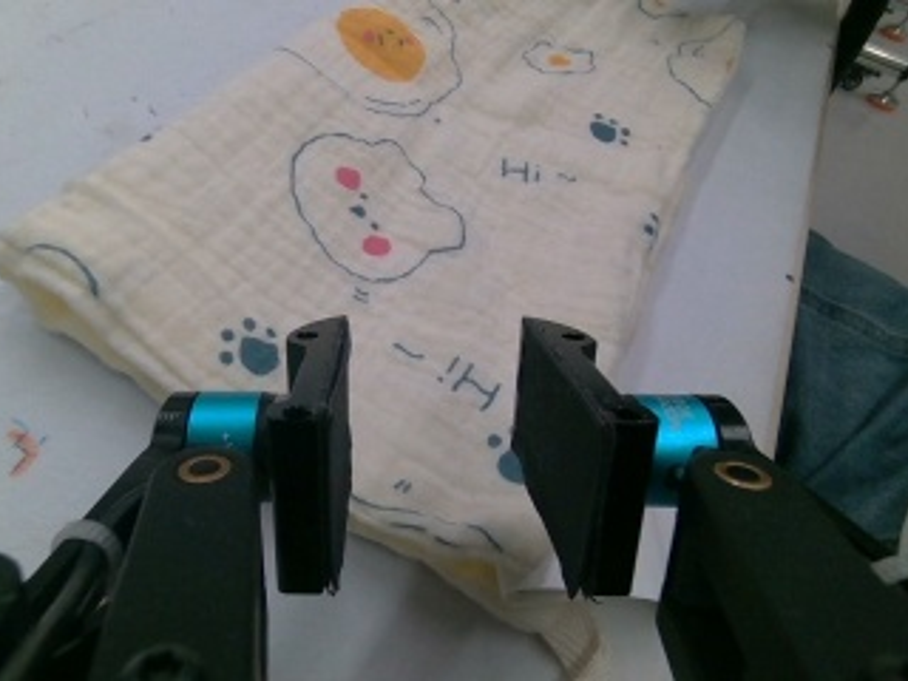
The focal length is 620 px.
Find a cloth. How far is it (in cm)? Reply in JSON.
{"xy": [412, 183], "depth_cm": 19.0}
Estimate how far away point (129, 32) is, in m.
0.233
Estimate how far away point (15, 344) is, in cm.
14.7
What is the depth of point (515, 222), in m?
0.193
